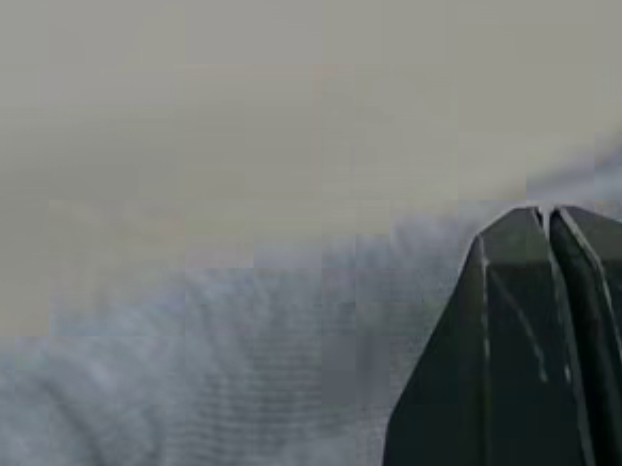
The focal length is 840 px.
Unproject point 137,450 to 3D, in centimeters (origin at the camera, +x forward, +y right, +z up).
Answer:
(8.9, -1.7, -2.1)

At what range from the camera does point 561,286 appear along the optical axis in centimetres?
7.1

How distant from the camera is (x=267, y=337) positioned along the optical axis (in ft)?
0.315

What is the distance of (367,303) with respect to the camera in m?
0.098

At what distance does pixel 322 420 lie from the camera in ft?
0.309

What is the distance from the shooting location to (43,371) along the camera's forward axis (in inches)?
3.67

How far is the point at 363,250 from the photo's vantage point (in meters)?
0.102

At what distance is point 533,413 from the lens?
0.198 feet

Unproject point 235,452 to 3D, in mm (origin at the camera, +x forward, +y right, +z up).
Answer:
(92, -8, -23)

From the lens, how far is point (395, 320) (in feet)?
0.319

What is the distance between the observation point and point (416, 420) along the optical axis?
0.216 feet

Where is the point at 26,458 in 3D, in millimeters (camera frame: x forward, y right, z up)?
(87, -27, -21)
